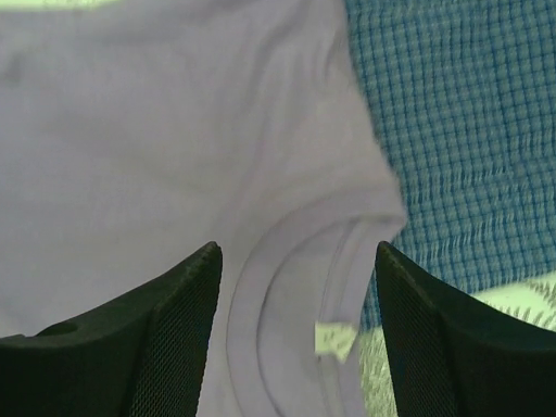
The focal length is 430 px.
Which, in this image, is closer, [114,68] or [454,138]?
[454,138]

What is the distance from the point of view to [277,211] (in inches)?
10.67

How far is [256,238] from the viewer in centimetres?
27.9

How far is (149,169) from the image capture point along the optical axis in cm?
29.0

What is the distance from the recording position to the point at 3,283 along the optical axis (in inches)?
11.49

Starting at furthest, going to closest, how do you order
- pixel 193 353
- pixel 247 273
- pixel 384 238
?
pixel 247 273, pixel 384 238, pixel 193 353

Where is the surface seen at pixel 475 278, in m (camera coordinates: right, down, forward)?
(0.124, 0.044, 0.262)

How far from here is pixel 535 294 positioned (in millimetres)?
290

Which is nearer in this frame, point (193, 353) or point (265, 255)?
point (193, 353)

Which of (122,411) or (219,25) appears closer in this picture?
(122,411)

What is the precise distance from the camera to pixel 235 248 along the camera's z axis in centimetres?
28.8

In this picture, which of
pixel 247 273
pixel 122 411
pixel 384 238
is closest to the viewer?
pixel 122 411

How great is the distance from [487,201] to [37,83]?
304 mm

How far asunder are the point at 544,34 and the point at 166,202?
10.55 inches

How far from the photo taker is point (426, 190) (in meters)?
0.26

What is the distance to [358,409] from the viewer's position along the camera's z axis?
0.958 feet

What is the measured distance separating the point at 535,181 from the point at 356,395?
0.606ft

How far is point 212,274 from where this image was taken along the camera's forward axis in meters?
0.14

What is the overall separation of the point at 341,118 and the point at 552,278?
18.9 centimetres

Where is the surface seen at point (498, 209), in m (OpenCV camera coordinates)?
(0.139, 0.000, 0.260)

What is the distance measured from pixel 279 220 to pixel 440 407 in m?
0.20

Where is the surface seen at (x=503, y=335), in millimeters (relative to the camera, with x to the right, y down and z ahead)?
(38, 21, 70)

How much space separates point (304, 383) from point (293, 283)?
0.07 m
